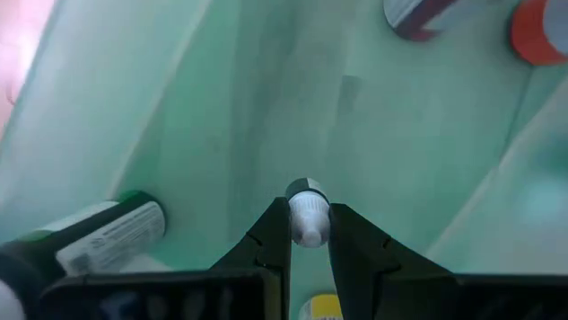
Input: Estimate the distance from the camera to the small bottle at (x=309, y=213). (Unit: millimeters) Use a full sentence.
Output: The distance from the camera to the small bottle at (x=309, y=213) is 99 millimeters.
Input: Compared with the point at (x=434, y=30), is the point at (x=362, y=241) closer to the camera? Answer yes or no.
Output: Yes.
Input: What depth does the camera see the point at (x=336, y=55) at? (Unit: millimeters) Use a full sentence.
Output: The depth of the point at (x=336, y=55) is 146 millimeters.
Input: How far apart, point to point, are the point at (x=336, y=55) and the small bottle at (x=309, y=213)? (Unit: millimeters) Use a full sentence.
Output: The Euclidean distance from the point at (x=336, y=55) to the small bottle at (x=309, y=213) measures 87 millimeters.
Input: Tell me the distance from the viewpoint to the point at (x=97, y=261). (Unit: millimeters) Use a full sentence.
Output: The depth of the point at (x=97, y=261) is 117 millimeters.
Input: Report the depth value at the point at (x=439, y=235). (Unit: millimeters) Use a full sentence.
Output: From where the picture was taken, the point at (x=439, y=235) is about 155 millimeters away.
Input: The point at (x=97, y=261) to the point at (x=439, y=235), how far? (Unit: millimeters) Use a full sentence.
Output: The actual distance between the point at (x=97, y=261) and the point at (x=439, y=235) is close to 164 millimeters.
